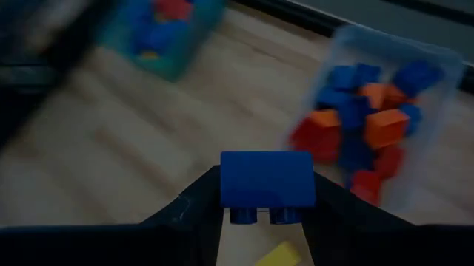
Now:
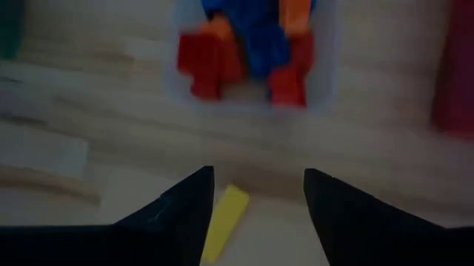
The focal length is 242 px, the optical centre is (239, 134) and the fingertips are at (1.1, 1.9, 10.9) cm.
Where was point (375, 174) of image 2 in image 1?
out of view
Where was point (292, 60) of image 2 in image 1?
[375, 170]
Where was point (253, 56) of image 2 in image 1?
[347, 151]
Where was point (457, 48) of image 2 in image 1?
out of view
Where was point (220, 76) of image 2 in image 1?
[315, 154]
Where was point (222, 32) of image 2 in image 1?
[328, 123]
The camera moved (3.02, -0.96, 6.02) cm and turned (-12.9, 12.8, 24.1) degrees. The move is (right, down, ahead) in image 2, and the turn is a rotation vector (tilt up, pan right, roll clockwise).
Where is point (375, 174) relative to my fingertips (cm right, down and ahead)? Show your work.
In image 1: out of view, so can't triangulate
Depth ~ 23.4 cm
Right of the camera ~ 13.3 cm
Down from the camera ~ 3.8 cm
From the fingertips = (right, down, depth) - fingertips = (13.3, 3.8, 23.4) - (1.1, 1.9, 10.9) = (12.2, 1.9, 12.5) cm
Would the fingertips close on that exact spot? no
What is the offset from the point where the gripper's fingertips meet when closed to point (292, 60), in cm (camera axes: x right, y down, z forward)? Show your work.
In image 1: (375, 170)
Lens distortion: small, but the shift is too small to rely on once the turn is undone
Depth ~ 20.9 cm
Right of the camera = (x - centre x) * depth / focal length = (292 - 239) * 20.9 / 242 = 4.6 cm
Down from the camera = (y - centre y) * depth / focal length = (60 - 134) * 20.9 / 242 = -6.4 cm
From the fingertips = (right, down, depth) - fingertips = (4.6, -6.4, 20.9) - (1.1, 1.9, 10.9) = (3.5, -8.3, 10.0) cm
Would the fingertips close on that exact spot? no
